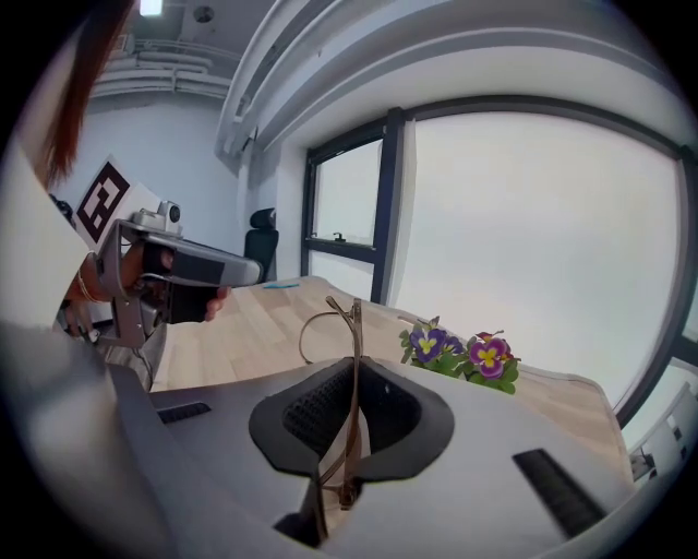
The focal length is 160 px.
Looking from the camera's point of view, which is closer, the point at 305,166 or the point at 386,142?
the point at 386,142

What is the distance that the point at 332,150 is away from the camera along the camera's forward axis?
3.640ft

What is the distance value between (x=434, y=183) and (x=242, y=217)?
183.7 centimetres

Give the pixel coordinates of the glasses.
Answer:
[356,328]

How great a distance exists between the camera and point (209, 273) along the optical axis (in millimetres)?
109

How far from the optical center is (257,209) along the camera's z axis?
1.68 meters

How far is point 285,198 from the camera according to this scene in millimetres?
1268

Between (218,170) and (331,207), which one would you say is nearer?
(331,207)

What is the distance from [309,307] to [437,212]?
0.76 m

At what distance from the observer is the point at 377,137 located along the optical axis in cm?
82.5

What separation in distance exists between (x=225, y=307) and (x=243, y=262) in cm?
55.0

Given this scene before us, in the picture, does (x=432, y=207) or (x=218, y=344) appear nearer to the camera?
(x=218, y=344)

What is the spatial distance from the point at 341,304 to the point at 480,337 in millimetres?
493

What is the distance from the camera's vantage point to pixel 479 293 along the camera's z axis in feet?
2.20

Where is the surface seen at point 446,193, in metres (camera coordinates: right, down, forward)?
(0.457, -0.416, 0.708)

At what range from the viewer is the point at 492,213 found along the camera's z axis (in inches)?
22.72

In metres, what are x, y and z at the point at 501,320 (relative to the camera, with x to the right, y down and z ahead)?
(0.682, 0.202, 0.606)

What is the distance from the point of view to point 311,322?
1.630ft
